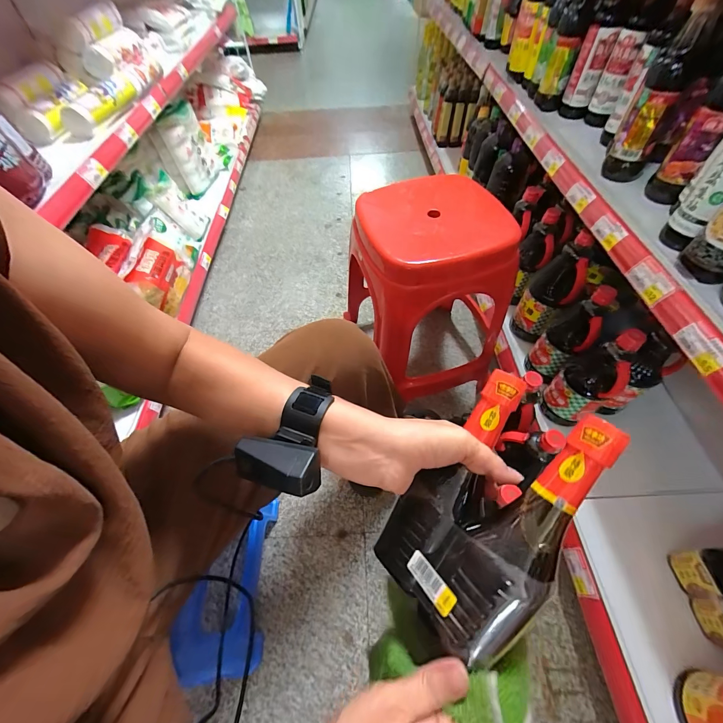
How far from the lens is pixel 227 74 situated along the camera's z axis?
157.4 centimetres

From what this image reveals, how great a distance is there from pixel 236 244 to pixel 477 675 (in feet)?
4.38

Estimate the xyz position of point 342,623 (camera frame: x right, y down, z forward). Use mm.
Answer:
(-37, 504, 622)

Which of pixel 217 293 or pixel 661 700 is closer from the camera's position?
pixel 661 700

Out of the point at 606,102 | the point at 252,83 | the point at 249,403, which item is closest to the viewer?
the point at 249,403

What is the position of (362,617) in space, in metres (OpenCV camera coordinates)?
(0.001, 0.494, 0.624)

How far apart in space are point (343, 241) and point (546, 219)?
760mm

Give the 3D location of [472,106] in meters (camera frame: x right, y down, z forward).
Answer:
(0.475, -1.088, 1.380)

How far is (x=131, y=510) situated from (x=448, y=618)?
229 millimetres

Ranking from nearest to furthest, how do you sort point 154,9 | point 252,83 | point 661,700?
point 661,700
point 154,9
point 252,83

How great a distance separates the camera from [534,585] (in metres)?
0.22

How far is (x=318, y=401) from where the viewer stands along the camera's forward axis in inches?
10.78

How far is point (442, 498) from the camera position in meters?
0.27

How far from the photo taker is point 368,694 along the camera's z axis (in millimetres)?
222

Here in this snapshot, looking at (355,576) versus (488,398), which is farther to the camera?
(355,576)

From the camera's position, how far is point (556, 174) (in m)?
0.69

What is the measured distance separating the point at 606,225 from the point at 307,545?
2.766 ft

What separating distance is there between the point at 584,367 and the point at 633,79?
0.55 metres

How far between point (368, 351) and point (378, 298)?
0.21 metres

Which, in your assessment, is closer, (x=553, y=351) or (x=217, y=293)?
(x=553, y=351)

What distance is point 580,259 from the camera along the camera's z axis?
669mm

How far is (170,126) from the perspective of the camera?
3.646ft

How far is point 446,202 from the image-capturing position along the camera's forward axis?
2.006 feet
